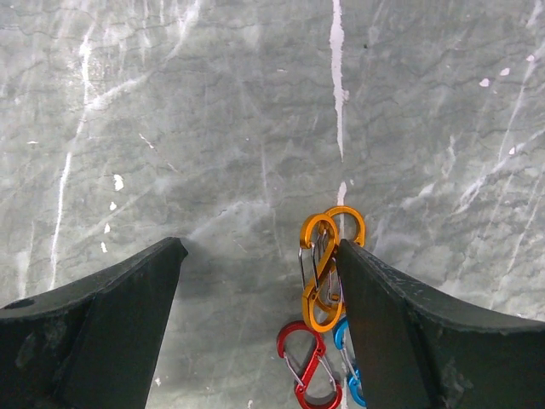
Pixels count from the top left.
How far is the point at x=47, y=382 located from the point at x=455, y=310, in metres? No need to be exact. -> 0.09 m
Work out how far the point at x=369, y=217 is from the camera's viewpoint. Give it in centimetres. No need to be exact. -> 16 cm
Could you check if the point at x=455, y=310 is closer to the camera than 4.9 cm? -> no
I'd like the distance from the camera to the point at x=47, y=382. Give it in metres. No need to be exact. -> 0.07 m
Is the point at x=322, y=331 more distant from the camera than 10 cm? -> yes
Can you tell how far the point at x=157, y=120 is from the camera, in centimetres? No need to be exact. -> 15 cm
